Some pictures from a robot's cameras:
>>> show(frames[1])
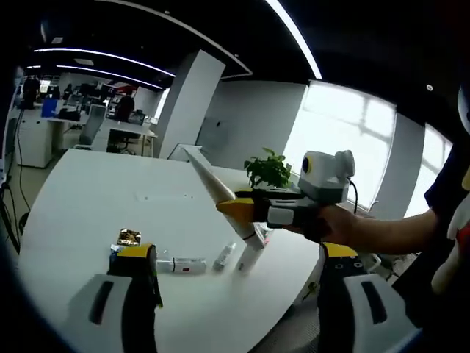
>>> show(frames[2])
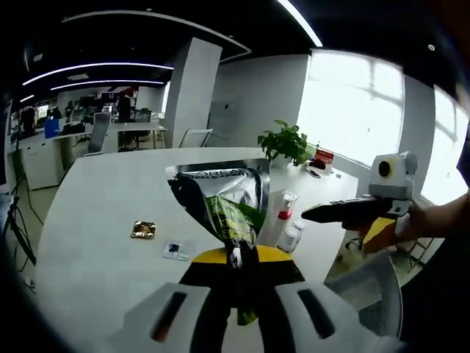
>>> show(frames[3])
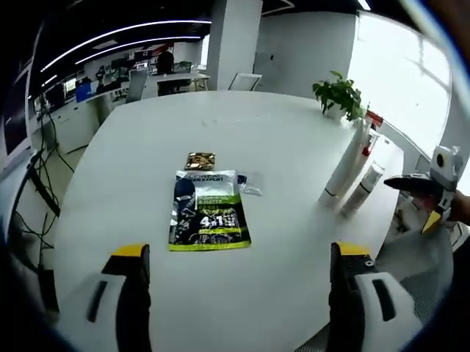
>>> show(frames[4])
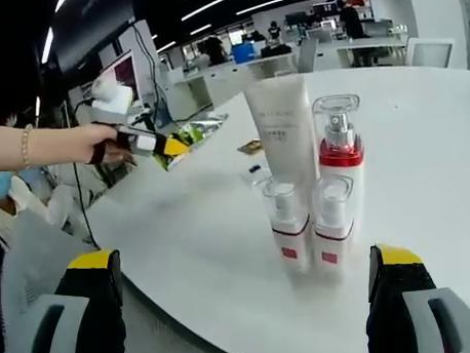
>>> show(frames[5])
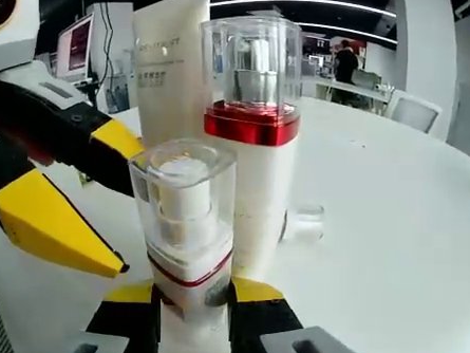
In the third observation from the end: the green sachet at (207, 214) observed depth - 23.5 centimetres.
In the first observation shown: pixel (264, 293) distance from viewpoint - 31.3 centimetres.
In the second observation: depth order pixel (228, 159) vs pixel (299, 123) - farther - Pixel (299, 123).
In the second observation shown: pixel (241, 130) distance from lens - 320.2 centimetres.
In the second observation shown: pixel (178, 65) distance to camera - 235.4 centimetres.
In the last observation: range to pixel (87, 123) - 8.6 centimetres.
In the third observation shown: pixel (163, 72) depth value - 283.9 centimetres.
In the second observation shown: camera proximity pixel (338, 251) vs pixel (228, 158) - Pixel (338, 251).
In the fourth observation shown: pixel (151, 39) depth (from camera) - 409.5 centimetres.
